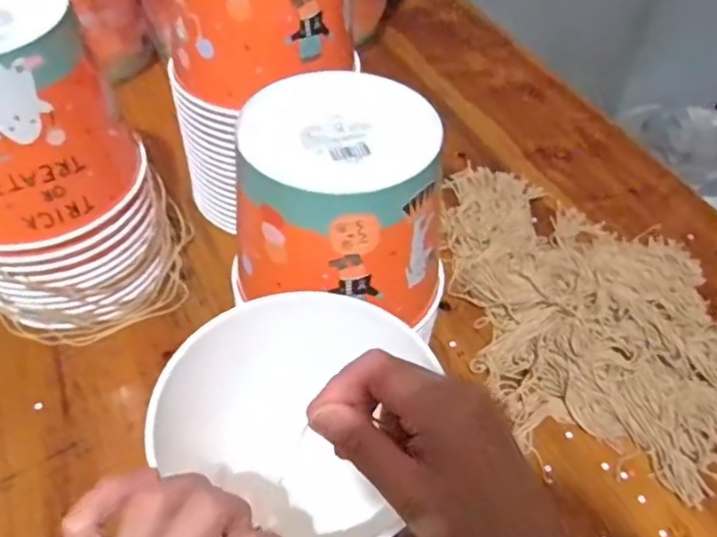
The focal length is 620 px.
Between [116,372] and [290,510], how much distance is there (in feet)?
0.638

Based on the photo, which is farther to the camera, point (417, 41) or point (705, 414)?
point (417, 41)

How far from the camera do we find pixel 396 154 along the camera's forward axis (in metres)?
0.394

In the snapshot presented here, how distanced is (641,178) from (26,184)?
0.597 m

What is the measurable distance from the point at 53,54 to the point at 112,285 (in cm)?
18.4

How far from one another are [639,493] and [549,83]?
1.759 feet

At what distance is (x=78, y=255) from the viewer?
48.6 centimetres

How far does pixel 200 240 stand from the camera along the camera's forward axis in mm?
606

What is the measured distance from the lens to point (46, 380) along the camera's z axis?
51.0 centimetres

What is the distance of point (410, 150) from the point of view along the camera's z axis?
1.296 ft

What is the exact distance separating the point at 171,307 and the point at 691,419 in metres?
0.442

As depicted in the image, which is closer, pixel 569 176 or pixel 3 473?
pixel 3 473

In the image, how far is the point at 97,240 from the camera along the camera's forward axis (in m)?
0.487

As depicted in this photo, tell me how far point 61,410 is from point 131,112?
43.8 centimetres

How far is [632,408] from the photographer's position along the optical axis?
0.474 metres

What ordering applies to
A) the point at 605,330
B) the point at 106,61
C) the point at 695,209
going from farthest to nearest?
the point at 106,61 > the point at 695,209 > the point at 605,330

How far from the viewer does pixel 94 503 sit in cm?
25.8

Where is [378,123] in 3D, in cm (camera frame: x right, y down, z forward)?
(1.3, -9.4, 41.9)

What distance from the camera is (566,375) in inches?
19.28

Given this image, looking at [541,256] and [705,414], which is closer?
[705,414]

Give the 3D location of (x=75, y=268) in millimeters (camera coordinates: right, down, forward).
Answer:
(-222, 1, 490)

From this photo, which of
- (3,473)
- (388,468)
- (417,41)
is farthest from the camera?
(417,41)

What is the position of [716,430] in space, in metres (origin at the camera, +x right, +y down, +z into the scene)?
(0.283, 0.128, 0.478)
